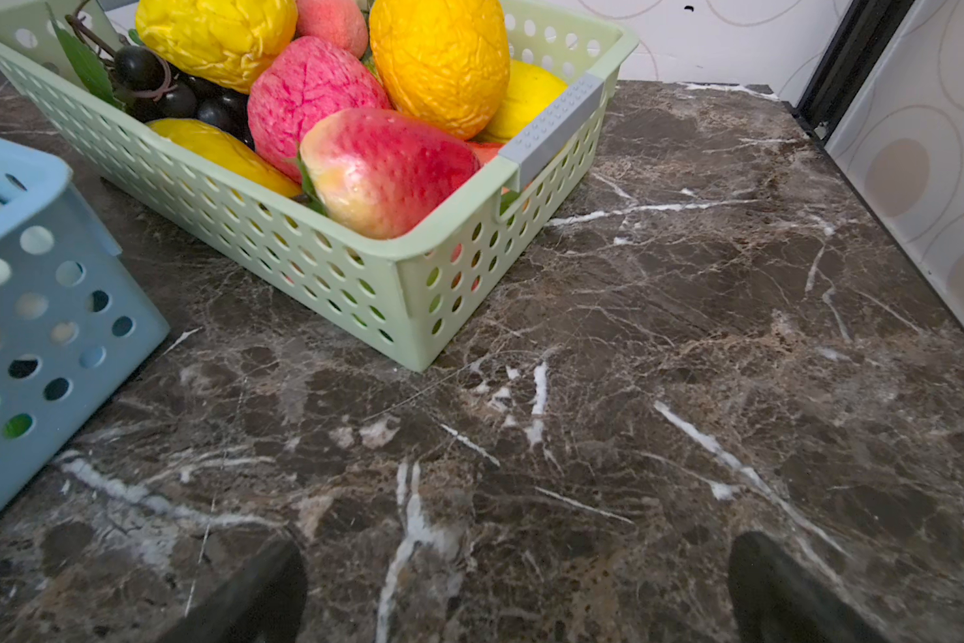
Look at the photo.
(1) The green basket at pixel (399, 291) sideways from the fingers: how far?
A) left: 1.5 inches B) right: 1.5 inches
Solution: A) left: 1.5 inches
(2) The blue basket at pixel (34, 346) sideways from the fingers: how far?
A) right: 6.6 inches B) left: 6.6 inches
Solution: B) left: 6.6 inches
(3) How far forward, along the gripper's axis, is the green basket at pixel (399, 291) from the tips of the jaws?
A) 3.0 inches B) 5.4 inches C) 9.9 inches D) 1.6 inches
Solution: A) 3.0 inches
(4) How much reach is still needed along the approach axis to get level with the blue basket at pixel (34, 346)?
A) 2.8 inches B) 6.1 inches C) 13.3 inches
Solution: A) 2.8 inches
